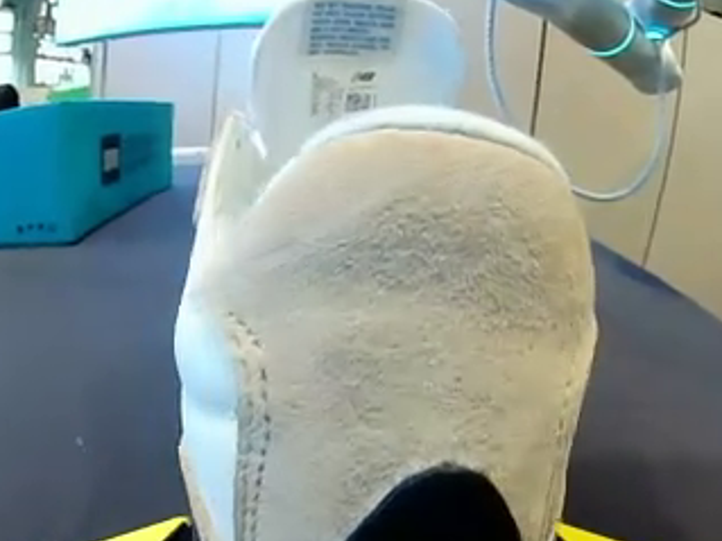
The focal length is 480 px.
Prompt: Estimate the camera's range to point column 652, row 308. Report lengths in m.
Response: 0.384

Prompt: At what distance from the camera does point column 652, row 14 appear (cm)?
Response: 56.6

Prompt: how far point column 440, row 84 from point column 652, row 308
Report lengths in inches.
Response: 13.9

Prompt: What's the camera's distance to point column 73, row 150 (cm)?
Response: 39.1

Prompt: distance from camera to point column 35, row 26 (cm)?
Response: 483.9

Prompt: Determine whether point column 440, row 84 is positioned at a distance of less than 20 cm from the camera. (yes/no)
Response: yes

